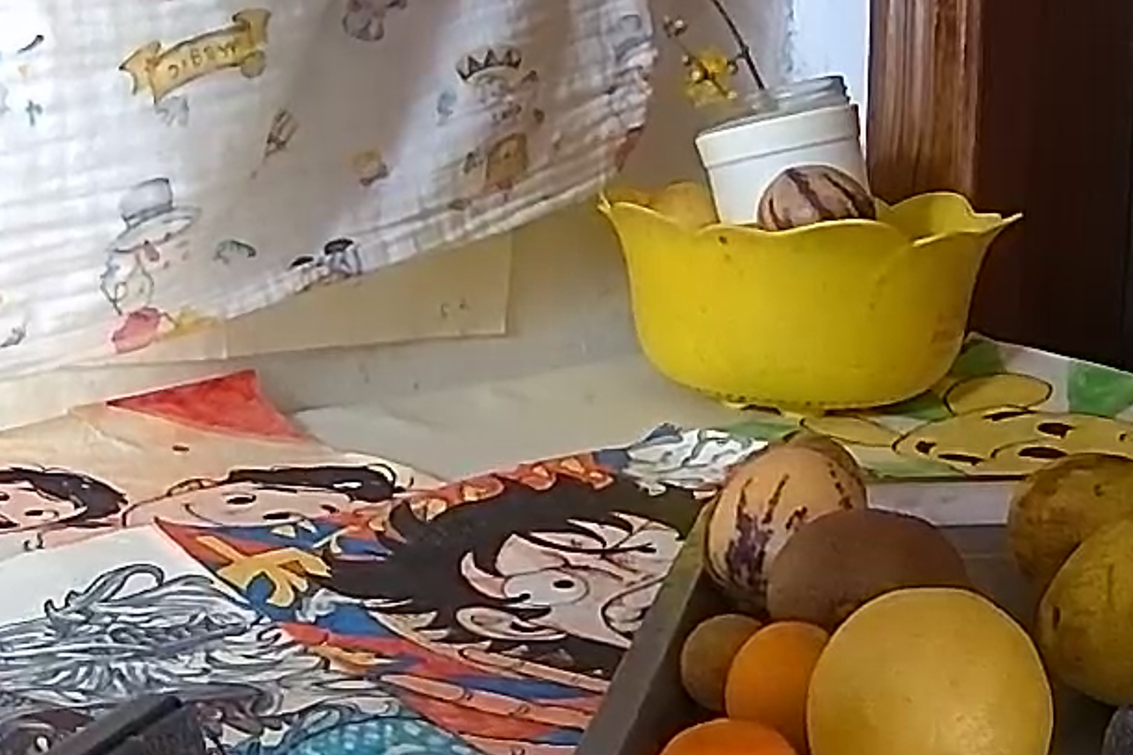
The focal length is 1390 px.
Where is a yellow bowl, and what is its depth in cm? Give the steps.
Location: (818, 312)
Opposite edges: (633, 304), (971, 302)
Size in pixels = √((971 − 633)² + (304 − 302)²) = 338 px
True size ≈ 17.0 cm
Depth = focal length × true size ÷ size in pixels = 1390 × 17.0 ÷ 338 = 69.9 cm
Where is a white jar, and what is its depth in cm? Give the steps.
Location: (798, 128)
Opposite edges: (708, 176), (859, 125)
Size in pixels = √((859 − 708)² + (176 − 125)²) = 159 px
True size ≈ 7.9 cm
Depth = focal length × true size ÷ size in pixels = 1390 × 7.9 ÷ 159 = 69.1 cm
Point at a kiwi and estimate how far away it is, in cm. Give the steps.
Location: (848, 555)
Opposite edges: (768, 589), (948, 538)
Size in pixels = √((948 − 768)² + (589 − 538)²) = 187 px
True size ≈ 5.1 cm
Depth = focal length × true size ÷ size in pixels = 1390 × 5.1 ÷ 187 = 37.9 cm
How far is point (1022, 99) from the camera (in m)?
0.837
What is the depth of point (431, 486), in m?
0.559
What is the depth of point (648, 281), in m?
0.695
